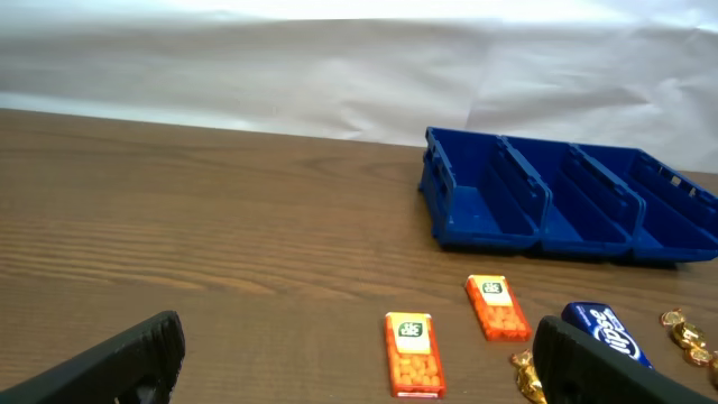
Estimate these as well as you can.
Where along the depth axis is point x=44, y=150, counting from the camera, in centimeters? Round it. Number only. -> 50
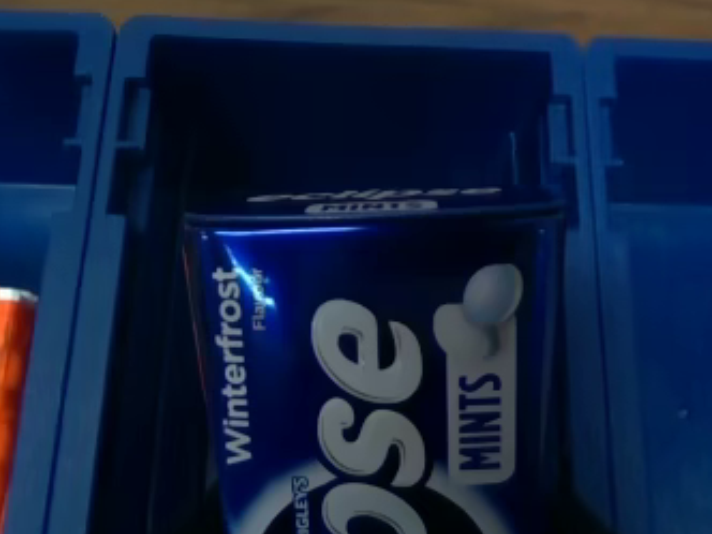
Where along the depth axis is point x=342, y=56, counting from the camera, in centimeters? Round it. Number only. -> 15
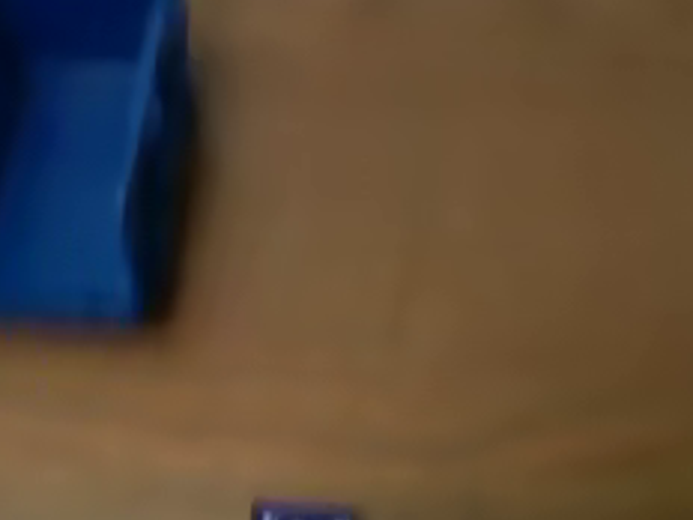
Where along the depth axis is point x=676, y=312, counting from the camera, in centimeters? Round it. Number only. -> 41
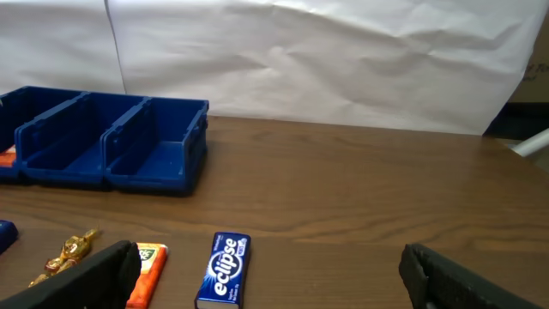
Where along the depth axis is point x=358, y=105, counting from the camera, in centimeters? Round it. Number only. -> 60
